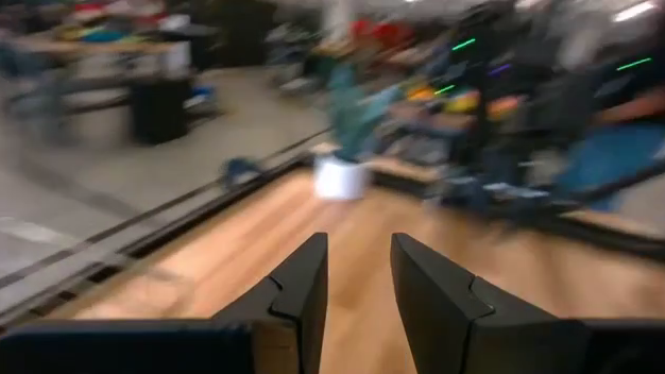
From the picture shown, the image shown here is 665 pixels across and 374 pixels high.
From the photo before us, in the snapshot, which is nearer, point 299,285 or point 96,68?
point 299,285

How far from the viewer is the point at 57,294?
0.367 metres

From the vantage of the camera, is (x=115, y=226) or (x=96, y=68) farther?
(x=96, y=68)

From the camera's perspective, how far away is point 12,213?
1.939 metres

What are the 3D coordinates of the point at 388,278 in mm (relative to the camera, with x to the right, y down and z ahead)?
(75, 124, 462)

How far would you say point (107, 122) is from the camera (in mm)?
3027

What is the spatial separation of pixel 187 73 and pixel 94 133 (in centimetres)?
95.0

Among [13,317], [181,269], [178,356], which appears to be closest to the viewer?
[178,356]

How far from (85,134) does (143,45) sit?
919 millimetres

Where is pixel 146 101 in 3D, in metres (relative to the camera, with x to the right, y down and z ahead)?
(-1.506, -0.690, 2.766)

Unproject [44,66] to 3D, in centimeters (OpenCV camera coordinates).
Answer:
(-201.7, -84.3, 238.8)

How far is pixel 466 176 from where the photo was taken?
636 mm

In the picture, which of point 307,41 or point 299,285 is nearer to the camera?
point 299,285

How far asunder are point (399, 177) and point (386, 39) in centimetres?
343.2

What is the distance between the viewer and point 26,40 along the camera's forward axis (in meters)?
2.358

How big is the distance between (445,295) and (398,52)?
407.6cm

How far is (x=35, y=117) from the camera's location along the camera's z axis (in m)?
2.691

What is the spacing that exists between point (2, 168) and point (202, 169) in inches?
51.94

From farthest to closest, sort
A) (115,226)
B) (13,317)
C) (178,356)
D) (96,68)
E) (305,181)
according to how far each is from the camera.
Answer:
1. (96,68)
2. (115,226)
3. (305,181)
4. (13,317)
5. (178,356)

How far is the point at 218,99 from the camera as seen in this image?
362.8cm

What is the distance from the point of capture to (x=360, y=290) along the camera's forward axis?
1.427 ft

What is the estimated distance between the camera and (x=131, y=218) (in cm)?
202.7

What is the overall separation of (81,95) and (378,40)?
2.867 metres
